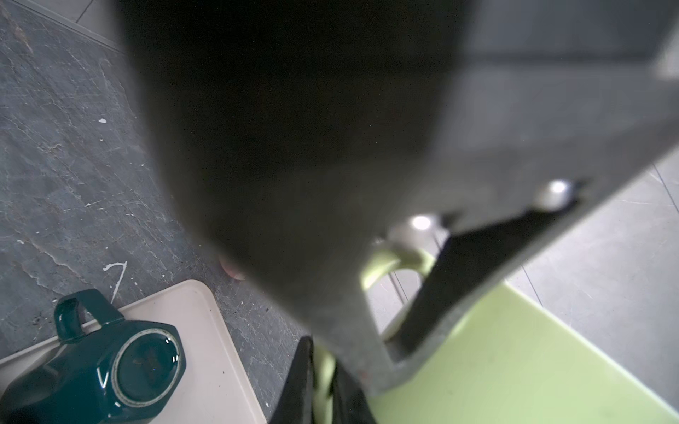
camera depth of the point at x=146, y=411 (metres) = 0.163
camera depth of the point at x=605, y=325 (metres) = 0.486
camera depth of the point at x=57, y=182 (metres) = 0.266
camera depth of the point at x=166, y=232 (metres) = 0.355
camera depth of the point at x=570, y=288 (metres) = 0.495
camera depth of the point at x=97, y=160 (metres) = 0.314
